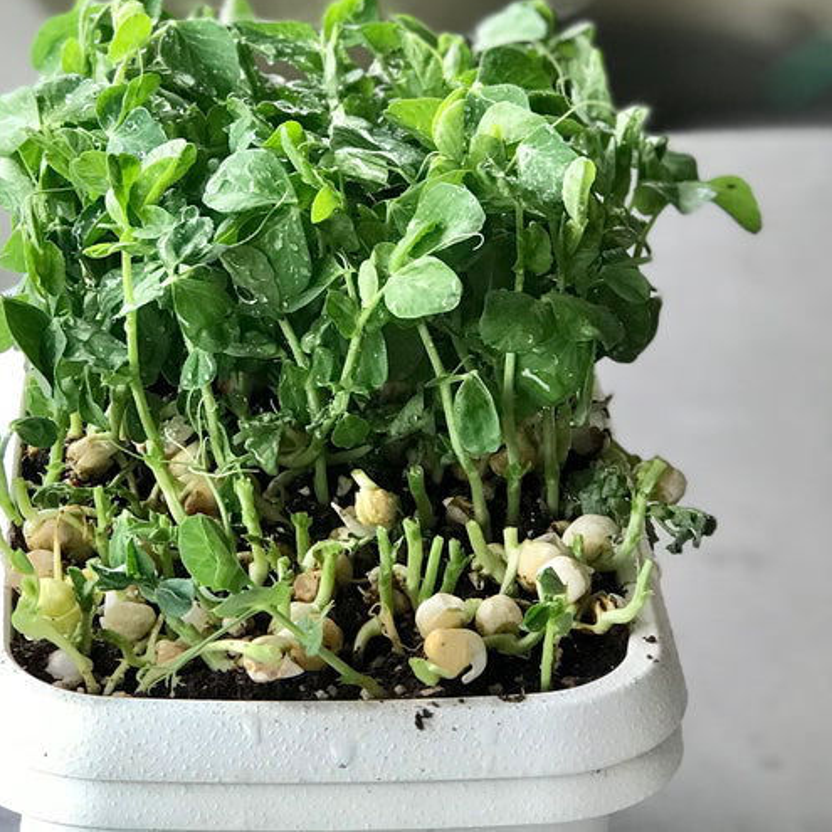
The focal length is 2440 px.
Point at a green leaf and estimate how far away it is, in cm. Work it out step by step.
Position in the image: (249, 184)
Endpoints: (202, 195), (288, 175)
Apparent size = √((288 - 202)² + (195 - 175)²) = 88 px
Actual size ≈ 1.4 cm
Distance from the camera = focal length · actual size / apparent size = 2440 · 1.4 / 88 = 38.8 cm
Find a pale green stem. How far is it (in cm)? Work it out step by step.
Position in the image: (452, 431)
Endpoints: (422, 321), (488, 535)
Apparent size = √((488 - 422)² + (535 - 321)²) = 224 px
Actual size ≈ 3.8 cm
Distance from the camera = focal length · actual size / apparent size = 2440 · 3.8 / 224 = 41.4 cm
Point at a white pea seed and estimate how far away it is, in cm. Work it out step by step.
Position in the image: (61, 533)
Endpoints: (24, 525), (91, 540)
Apparent size = √((91 - 24)² + (540 - 525)²) = 69 px
Actual size ≈ 1.2 cm
Distance from the camera = focal length · actual size / apparent size = 2440 · 1.2 / 69 = 42.4 cm
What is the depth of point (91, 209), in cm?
41.2
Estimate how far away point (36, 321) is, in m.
0.41
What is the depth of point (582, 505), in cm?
42.7
